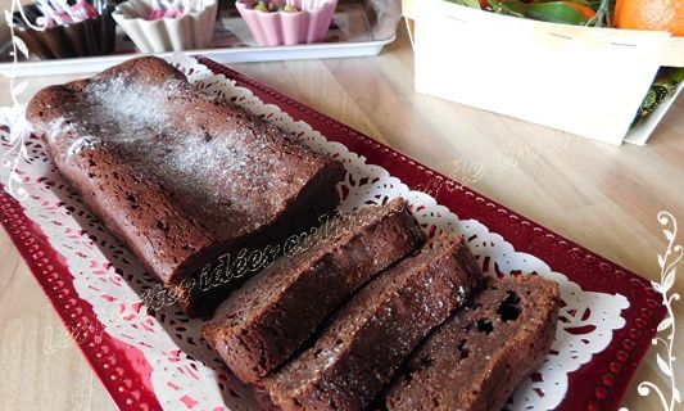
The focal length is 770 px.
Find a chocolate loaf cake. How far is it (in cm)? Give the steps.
Location: (181, 172)
Edges: (32, 100), (307, 229)
Span in pixels = √((307 − 32)² + (229 − 100)²) = 304 px
Actual span ≈ 14.0 cm
Distance from the camera = focal length × actual span ÷ span in pixels = 770 × 14.0 ÷ 304 = 35.5 cm
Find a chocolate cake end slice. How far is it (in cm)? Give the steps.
Location: (308, 288)
Edges: (223, 357), (408, 211)
Span in pixels = √((408 − 223)² + (357 − 211)²) = 236 px
Actual span ≈ 9.5 cm
Distance from the camera = focal length × actual span ÷ span in pixels = 770 × 9.5 ÷ 236 = 31.0 cm
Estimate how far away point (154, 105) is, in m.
0.395
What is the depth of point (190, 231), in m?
0.322
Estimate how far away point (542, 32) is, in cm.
37.9
